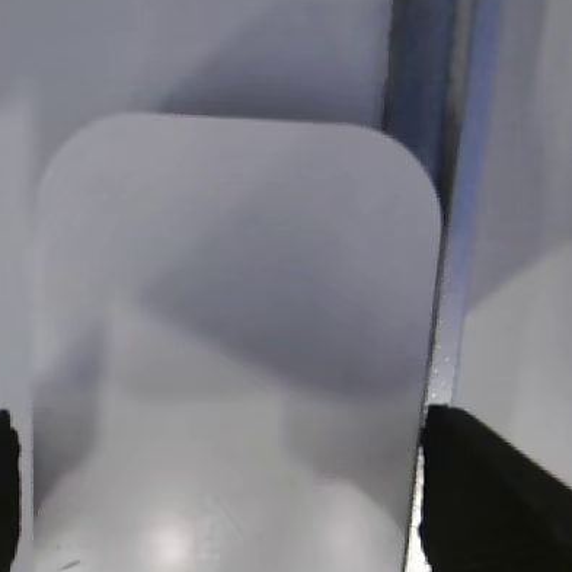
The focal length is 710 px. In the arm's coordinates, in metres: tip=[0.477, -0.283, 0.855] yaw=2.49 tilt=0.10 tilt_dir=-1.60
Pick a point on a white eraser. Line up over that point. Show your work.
White eraser: pixel (235, 416)
Going straight down, the gripper lands at: (216, 453)
Offset right in the image ≈ 0.004 m
Offset up in the image ≈ 0.010 m
Image right, in the arm's axes = (cos(yaw), sin(yaw)) = (cos(2.49), sin(2.49)) = (-0.795, 0.606)
Image up, in the arm's axes = (-sin(yaw), cos(yaw)) = (-0.606, -0.795)
Move = offset right × image right + offset up × image up = 0.004 × (-0.795, 0.606) + 0.010 × (-0.606, -0.795) = (-0.009, -0.006) m
New position = tip + move = (0.477, -0.283) + (-0.009, -0.006) = (0.468, -0.289) m
Length of the move = √((-0.009)² + (-0.006)²) = 0.011 m
Lined up already (within 0.02 m)? 0.011 < 0.02, so yes
